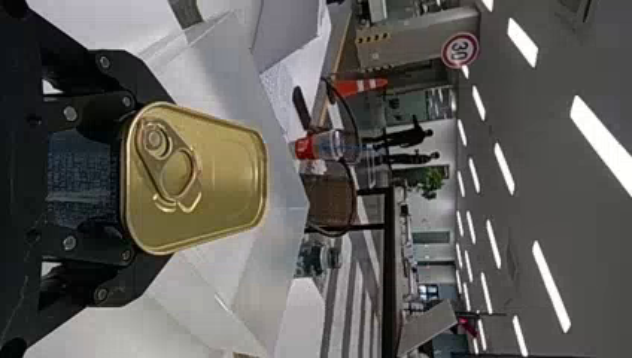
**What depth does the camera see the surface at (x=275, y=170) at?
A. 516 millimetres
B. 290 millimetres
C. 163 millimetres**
A

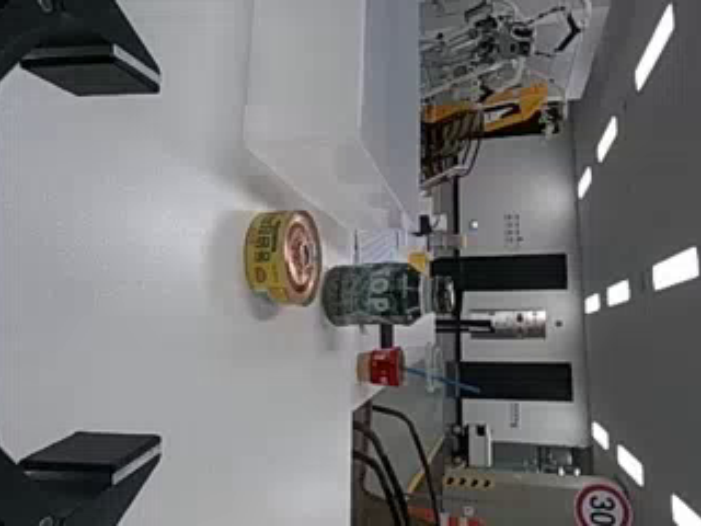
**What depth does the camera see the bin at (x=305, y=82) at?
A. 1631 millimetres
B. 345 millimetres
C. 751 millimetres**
B

